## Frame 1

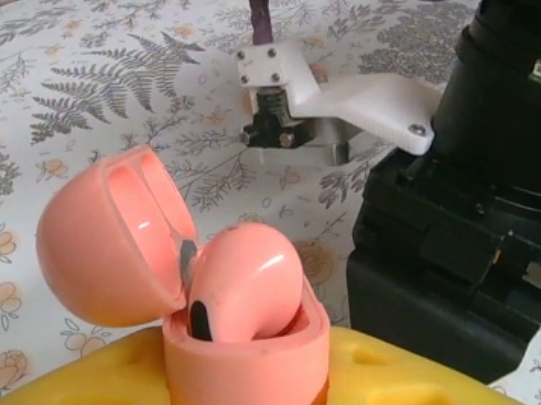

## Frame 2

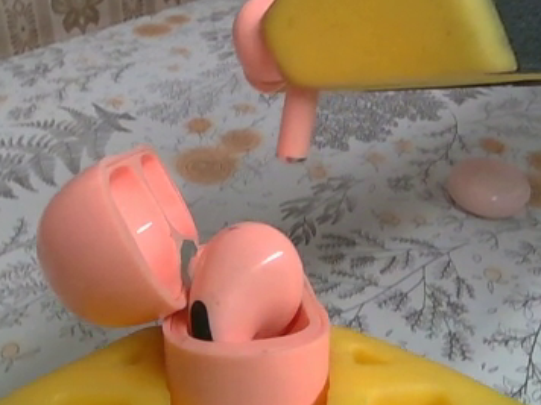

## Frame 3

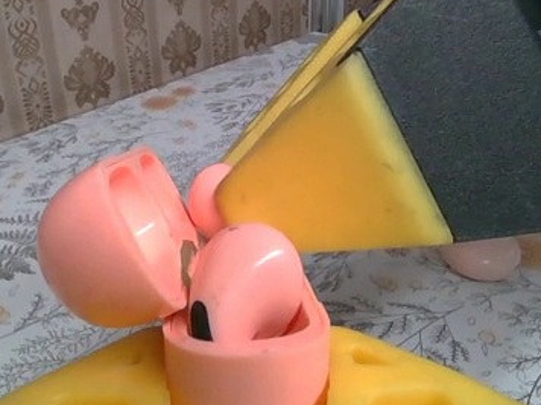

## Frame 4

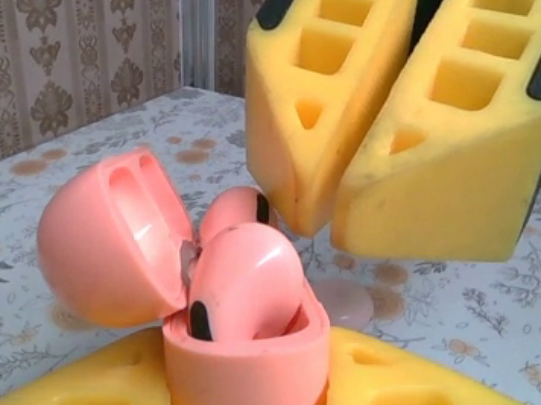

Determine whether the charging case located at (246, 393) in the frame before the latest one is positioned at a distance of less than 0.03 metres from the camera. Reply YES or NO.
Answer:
NO
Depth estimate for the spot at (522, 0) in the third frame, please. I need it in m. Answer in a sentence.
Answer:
Its depth is about 0.110 metres.
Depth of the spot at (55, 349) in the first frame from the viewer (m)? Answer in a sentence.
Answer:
Its depth is about 0.280 metres.
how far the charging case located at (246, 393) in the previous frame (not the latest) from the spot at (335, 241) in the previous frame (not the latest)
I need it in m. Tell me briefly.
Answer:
Estimated: 0.042 metres.
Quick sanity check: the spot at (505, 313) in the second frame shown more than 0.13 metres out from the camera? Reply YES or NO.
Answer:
YES
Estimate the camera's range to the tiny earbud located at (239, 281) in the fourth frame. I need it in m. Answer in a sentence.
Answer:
The tiny earbud located at (239, 281) in the fourth frame sits about 0.075 metres away.
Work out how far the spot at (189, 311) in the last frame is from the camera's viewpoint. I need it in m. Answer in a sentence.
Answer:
I'd say 0.073 metres.
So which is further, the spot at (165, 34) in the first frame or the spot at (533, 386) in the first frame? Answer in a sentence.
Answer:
I'd go with the spot at (165, 34) in the first frame.
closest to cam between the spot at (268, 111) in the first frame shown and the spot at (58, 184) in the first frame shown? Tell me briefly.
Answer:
The spot at (268, 111) in the first frame shown.
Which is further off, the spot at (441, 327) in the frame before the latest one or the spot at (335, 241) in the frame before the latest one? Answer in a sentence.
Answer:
The spot at (441, 327) in the frame before the latest one, it's more distant.
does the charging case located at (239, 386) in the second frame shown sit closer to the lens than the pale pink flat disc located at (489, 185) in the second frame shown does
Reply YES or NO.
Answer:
YES
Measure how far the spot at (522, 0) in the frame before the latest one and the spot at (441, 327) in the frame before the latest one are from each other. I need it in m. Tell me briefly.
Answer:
About 0.281 metres, straight-line.
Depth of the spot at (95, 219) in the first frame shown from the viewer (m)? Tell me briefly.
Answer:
0.065 metres or so.
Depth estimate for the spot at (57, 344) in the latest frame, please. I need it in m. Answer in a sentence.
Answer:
The camera is 0.403 metres from the spot at (57, 344) in the latest frame.
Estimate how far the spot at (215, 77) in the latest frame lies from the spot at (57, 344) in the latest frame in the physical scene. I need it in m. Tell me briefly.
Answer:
Roughly 0.641 metres in a straight line.
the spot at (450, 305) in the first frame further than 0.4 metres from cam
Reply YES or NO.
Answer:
NO
